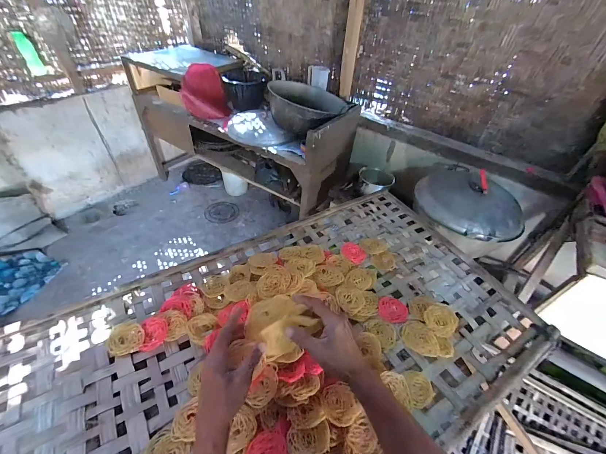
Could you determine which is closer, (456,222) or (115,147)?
(456,222)

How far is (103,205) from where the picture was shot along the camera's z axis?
6.522 feet

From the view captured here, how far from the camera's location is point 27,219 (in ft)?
5.464

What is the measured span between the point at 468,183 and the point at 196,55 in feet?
5.877

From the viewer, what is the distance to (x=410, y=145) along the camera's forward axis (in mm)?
1500

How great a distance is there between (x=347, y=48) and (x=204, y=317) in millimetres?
1511

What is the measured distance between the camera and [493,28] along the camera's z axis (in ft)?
3.723

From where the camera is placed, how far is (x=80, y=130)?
67.40 inches

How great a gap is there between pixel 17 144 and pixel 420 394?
2.194 m

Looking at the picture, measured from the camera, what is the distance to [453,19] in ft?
3.885

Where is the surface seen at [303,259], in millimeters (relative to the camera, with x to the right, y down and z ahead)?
(0, 84, 712)

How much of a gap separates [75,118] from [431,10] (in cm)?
202.8

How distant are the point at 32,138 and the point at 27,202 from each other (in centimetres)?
38.4

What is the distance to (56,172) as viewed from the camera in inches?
67.76

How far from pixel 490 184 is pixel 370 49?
94.6cm

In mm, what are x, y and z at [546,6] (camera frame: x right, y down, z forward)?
(893, -810, 1003)

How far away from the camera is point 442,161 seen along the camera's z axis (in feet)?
4.739

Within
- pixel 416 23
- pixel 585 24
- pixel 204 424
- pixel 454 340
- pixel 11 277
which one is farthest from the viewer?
pixel 11 277

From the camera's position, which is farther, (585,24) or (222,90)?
(222,90)

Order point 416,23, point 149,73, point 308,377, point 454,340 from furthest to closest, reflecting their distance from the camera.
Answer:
point 149,73, point 416,23, point 454,340, point 308,377

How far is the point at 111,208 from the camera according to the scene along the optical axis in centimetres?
197.9

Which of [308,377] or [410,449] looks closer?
[410,449]

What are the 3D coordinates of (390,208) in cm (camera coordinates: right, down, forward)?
(29.0, -6.1, 90.8)
